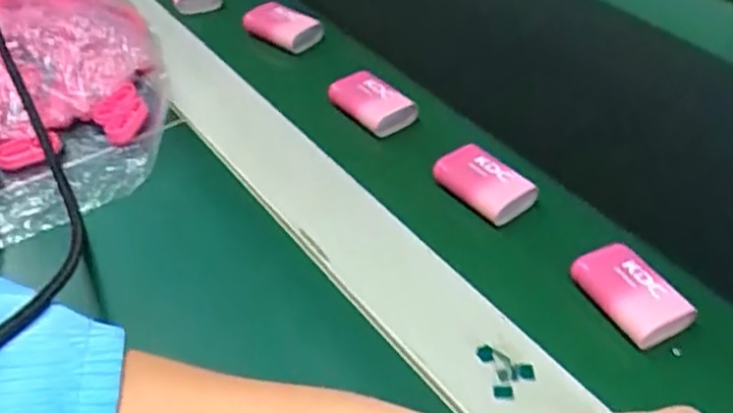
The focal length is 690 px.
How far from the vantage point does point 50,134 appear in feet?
1.28

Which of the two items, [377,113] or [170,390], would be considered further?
[377,113]

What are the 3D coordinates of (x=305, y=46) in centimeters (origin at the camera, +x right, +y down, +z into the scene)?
(-4.4, -11.4, 49.7)

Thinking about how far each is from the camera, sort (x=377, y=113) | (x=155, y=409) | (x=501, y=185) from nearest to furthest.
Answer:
(x=155, y=409)
(x=501, y=185)
(x=377, y=113)

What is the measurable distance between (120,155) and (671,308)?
29.6cm

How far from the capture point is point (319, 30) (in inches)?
19.76

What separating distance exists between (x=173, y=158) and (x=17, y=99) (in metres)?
0.09

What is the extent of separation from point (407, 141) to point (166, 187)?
0.15 meters

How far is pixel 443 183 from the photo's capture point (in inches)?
15.06

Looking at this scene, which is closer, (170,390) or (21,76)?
(170,390)

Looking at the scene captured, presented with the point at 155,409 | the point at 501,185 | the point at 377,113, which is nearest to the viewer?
the point at 155,409

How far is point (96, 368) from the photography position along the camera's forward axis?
215 millimetres

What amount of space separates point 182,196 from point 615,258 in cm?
23.8

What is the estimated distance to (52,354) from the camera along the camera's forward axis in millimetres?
219

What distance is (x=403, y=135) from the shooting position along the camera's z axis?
43.4cm

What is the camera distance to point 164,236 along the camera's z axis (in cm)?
40.7

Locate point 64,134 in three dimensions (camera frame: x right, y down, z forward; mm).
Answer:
(-176, -42, 404)

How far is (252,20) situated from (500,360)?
0.973 ft

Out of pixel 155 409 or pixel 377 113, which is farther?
pixel 377 113

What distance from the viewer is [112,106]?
15.87 inches

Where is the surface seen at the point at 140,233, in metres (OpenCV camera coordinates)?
(-0.129, 0.015, 0.396)

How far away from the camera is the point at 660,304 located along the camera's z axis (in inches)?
12.39

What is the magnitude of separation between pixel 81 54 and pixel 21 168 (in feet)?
0.24
